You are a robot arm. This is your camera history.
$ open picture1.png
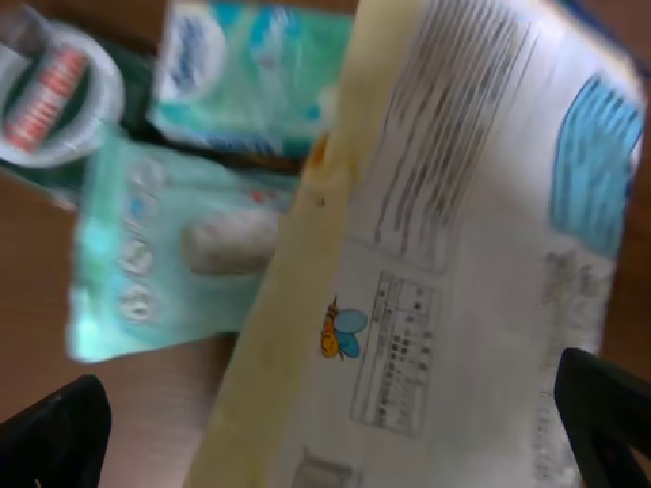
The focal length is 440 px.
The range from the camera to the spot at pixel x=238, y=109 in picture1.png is 15.2 cm.
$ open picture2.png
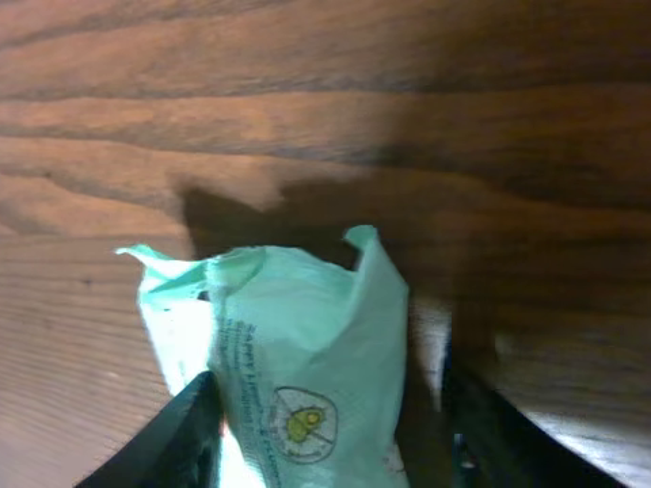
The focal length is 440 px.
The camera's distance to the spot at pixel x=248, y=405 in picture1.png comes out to 9.8 cm.
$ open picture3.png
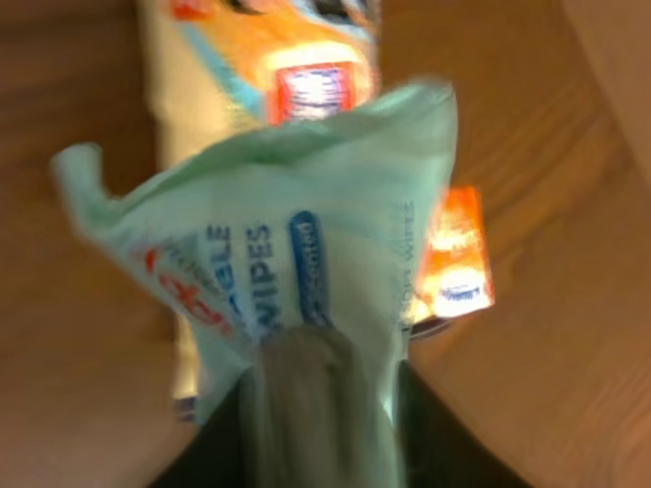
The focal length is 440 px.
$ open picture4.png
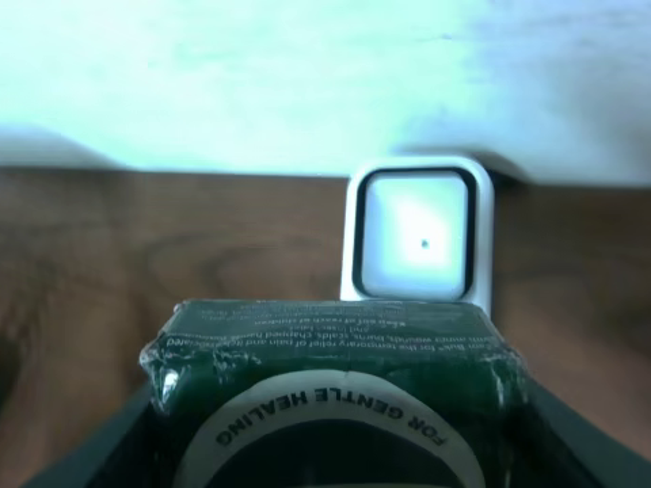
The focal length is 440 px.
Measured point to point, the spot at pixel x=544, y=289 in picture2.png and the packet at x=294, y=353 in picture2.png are 4.9 cm apart.
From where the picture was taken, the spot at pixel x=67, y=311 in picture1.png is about 16.1 cm away.
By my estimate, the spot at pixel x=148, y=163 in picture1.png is 14.6 cm from the camera.
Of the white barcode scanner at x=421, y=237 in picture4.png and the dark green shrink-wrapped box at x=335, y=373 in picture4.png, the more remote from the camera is the white barcode scanner.
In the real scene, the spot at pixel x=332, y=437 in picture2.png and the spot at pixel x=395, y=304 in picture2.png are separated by 2.7 cm, point to point.
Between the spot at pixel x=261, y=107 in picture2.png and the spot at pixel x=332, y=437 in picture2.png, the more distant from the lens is the spot at pixel x=261, y=107 in picture2.png.
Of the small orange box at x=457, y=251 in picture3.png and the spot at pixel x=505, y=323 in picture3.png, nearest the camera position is the small orange box at x=457, y=251 in picture3.png.
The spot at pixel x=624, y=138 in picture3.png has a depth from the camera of 36.6 cm.
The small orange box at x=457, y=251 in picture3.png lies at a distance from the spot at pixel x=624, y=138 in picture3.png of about 22.1 cm.
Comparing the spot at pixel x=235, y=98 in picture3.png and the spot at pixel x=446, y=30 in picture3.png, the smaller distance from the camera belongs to the spot at pixel x=235, y=98 in picture3.png.
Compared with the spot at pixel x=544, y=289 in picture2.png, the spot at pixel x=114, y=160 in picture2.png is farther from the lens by 4.4 cm.
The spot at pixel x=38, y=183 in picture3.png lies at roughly 19.1 cm from the camera.
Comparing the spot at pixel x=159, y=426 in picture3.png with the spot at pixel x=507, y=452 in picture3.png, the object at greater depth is the spot at pixel x=507, y=452 in picture3.png.
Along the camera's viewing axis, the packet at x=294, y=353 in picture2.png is 7.8 cm out.
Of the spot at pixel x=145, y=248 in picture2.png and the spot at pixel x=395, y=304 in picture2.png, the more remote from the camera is the spot at pixel x=145, y=248 in picture2.png.
